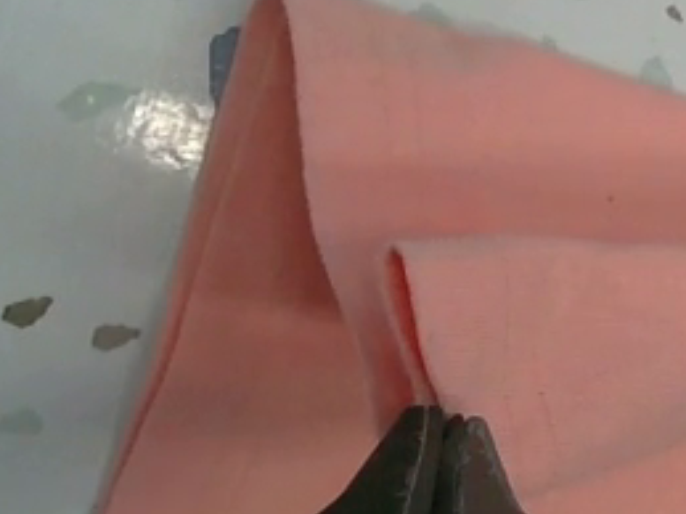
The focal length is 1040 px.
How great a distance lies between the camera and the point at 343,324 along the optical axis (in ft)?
0.721

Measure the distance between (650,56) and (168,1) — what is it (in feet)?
0.377

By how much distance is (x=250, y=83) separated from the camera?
0.214 m

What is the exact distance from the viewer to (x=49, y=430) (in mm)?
206

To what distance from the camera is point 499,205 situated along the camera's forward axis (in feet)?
0.755

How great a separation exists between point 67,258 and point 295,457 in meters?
0.060

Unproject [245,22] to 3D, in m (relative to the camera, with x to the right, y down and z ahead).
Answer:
(-0.019, -0.047, 0.214)

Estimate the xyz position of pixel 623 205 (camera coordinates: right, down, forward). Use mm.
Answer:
(68, -12, 243)

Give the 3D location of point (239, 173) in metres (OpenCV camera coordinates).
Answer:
(-0.020, -0.017, 0.212)

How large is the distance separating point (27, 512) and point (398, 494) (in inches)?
4.71

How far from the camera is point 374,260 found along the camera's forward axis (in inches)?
8.18

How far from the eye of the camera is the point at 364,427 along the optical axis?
0.222 meters

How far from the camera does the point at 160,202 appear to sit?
211 mm

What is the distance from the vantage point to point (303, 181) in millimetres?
215

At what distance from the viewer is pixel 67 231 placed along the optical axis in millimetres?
205
